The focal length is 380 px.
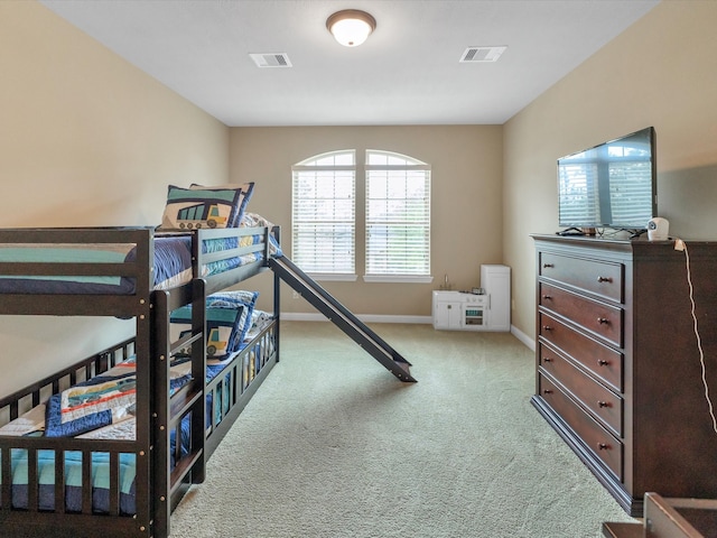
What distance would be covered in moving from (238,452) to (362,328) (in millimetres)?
1632

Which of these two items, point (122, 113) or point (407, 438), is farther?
point (122, 113)

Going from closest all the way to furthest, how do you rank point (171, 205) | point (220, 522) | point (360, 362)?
point (220, 522) < point (171, 205) < point (360, 362)

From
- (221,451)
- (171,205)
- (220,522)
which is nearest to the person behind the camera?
(220,522)

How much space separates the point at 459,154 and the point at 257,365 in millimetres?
3588

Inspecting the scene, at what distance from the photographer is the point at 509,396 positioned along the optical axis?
2838 mm

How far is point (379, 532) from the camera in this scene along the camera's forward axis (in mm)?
1549

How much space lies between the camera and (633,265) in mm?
1670

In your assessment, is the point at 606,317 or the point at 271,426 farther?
the point at 271,426

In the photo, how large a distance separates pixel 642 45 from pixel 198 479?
3.52m

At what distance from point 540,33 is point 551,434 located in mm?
2592

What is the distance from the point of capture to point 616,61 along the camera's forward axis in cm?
257

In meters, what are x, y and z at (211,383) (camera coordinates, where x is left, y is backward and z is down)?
(0.79, -2.01, 0.61)

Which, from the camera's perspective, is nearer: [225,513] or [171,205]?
[225,513]

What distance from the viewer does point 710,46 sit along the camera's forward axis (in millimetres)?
1871

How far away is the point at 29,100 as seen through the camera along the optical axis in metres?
2.13

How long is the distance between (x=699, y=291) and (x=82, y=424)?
9.01ft

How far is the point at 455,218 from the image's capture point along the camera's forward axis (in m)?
4.89

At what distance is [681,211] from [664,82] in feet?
2.49

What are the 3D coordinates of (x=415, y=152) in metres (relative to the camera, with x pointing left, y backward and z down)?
(-0.73, -4.85, -1.49)

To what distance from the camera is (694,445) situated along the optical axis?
1684 mm

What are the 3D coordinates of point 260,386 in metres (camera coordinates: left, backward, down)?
(0.77, -2.96, 0.92)

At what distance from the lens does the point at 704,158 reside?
6.29 ft
